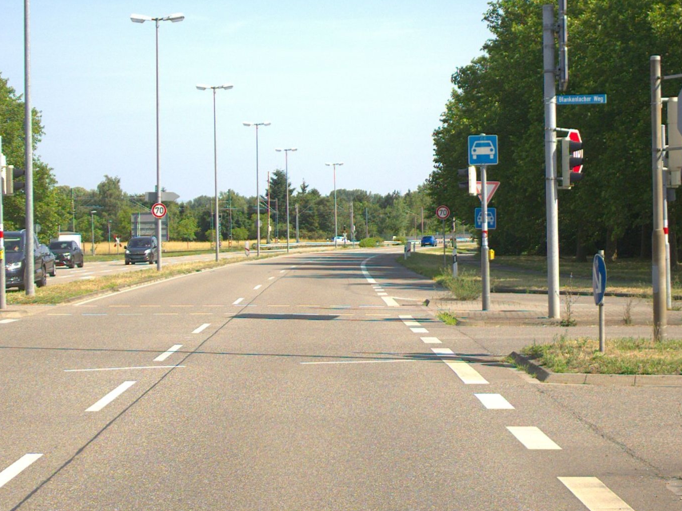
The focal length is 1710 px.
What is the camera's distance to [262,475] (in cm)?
1105

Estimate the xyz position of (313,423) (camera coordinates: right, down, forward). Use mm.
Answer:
(-225, 1385, 14151)

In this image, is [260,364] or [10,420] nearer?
[10,420]

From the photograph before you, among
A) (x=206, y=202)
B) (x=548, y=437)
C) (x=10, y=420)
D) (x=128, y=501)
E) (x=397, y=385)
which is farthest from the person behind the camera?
(x=206, y=202)

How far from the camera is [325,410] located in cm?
1530

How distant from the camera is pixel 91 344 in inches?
944

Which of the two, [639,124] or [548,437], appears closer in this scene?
[548,437]

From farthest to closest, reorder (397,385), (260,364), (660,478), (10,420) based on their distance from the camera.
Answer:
(260,364), (397,385), (10,420), (660,478)

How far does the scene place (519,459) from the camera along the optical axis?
12004 millimetres

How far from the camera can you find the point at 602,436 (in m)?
13.5

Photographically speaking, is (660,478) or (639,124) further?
(639,124)

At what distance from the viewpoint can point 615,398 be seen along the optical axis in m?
16.6

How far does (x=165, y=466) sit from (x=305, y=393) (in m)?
5.46

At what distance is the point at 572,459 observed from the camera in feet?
39.9

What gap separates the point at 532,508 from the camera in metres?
9.95

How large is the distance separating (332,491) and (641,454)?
2.93 metres

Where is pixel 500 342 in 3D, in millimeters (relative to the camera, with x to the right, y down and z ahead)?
(2284, 1232, 24604)

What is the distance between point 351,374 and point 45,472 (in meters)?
8.03

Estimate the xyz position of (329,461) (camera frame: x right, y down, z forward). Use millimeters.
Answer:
(-82, 1420, 11877)

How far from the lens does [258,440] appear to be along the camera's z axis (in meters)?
12.9

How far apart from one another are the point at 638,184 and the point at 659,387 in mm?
46148

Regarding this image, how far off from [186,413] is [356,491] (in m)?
4.52

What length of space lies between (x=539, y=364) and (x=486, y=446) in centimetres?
718
